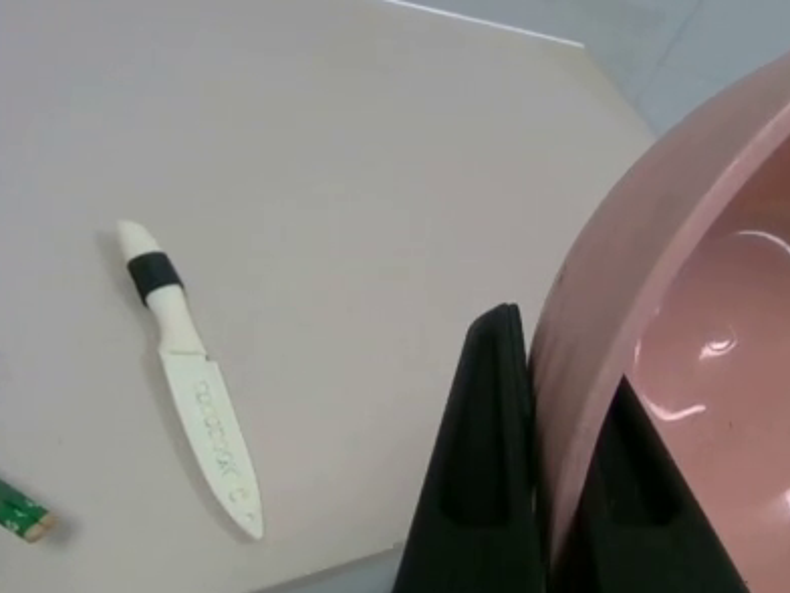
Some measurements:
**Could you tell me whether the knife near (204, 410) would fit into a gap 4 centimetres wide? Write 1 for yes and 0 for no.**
1

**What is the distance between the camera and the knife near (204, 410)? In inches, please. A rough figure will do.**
The camera is 13 inches from the knife near (204, 410).

